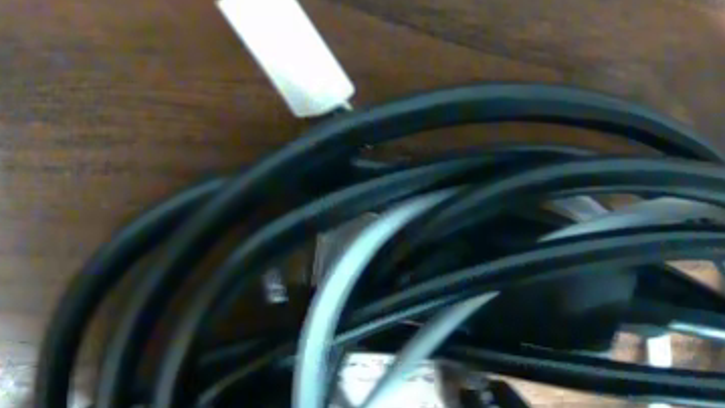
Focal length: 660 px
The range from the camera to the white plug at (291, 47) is 8.0 cm.
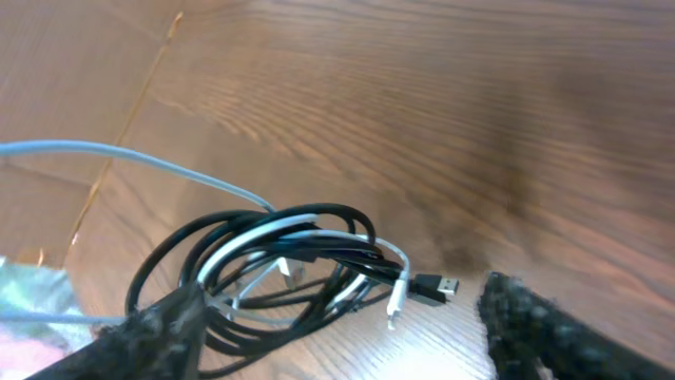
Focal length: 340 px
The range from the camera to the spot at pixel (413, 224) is 31.4 cm.
